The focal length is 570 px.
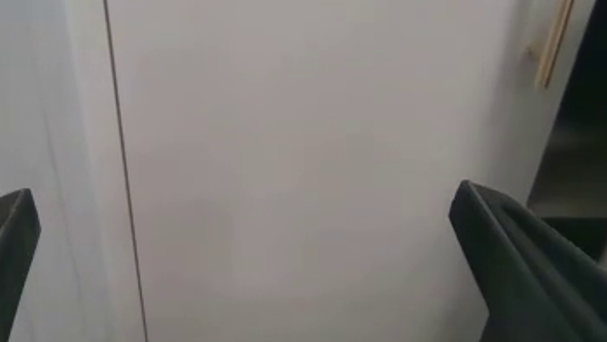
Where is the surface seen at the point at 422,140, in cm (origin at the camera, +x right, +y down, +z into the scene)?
(10.9, -2.7, 56.5)

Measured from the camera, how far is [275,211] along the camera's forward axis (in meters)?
0.579

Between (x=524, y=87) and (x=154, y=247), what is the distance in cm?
38.8

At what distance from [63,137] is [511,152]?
419 mm

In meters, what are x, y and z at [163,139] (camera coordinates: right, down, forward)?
(-0.134, -0.031, 0.523)

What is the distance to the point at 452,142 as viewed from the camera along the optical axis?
57.0 centimetres

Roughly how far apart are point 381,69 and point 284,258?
219 mm

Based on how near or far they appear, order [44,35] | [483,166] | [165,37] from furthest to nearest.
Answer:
[483,166] → [165,37] → [44,35]

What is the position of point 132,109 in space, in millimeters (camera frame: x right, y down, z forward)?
(-158, -57, 505)

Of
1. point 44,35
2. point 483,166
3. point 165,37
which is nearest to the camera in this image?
point 44,35

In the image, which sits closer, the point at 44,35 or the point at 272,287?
the point at 44,35

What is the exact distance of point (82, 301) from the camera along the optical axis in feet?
1.604

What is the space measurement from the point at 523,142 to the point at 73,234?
430mm

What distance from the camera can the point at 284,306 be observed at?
643 millimetres

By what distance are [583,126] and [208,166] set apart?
357 mm

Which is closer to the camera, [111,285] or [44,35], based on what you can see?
[44,35]

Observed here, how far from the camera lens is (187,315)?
63.0cm

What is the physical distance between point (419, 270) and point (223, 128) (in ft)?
0.904

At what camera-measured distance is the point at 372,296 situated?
2.135 ft

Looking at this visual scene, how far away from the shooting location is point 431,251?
2.074ft

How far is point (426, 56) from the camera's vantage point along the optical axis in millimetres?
523

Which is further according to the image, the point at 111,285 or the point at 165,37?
the point at 111,285

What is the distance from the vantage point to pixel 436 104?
54.8cm
